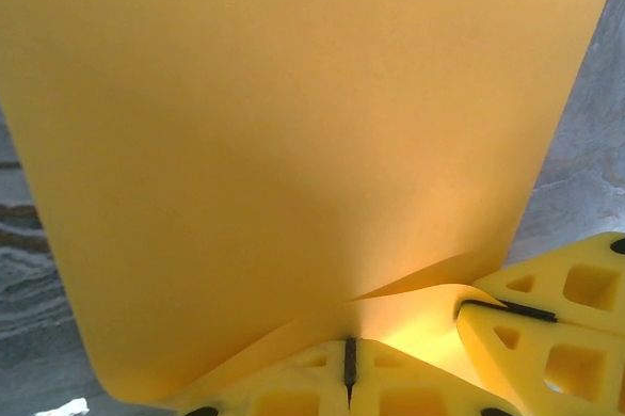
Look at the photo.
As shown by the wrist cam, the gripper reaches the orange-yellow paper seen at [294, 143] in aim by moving up.
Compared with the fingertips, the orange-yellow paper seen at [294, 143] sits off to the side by 0.8 centimeters left.
